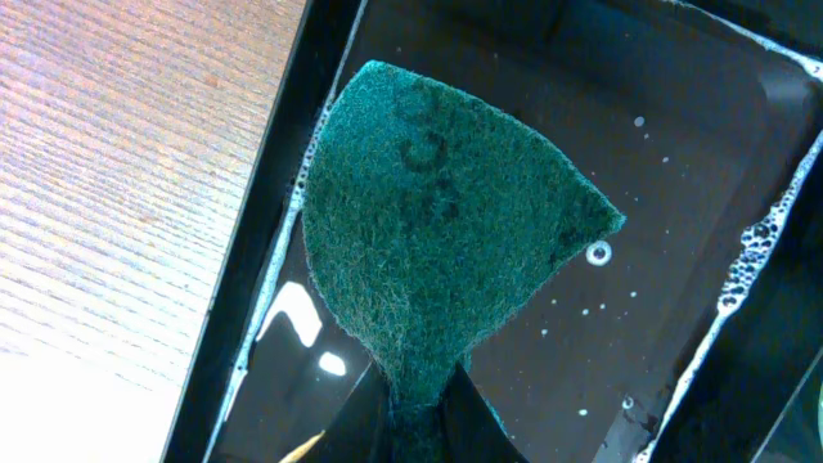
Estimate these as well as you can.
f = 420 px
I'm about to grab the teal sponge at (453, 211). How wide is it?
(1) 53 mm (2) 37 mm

1

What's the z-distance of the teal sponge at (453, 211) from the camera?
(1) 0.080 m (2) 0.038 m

1

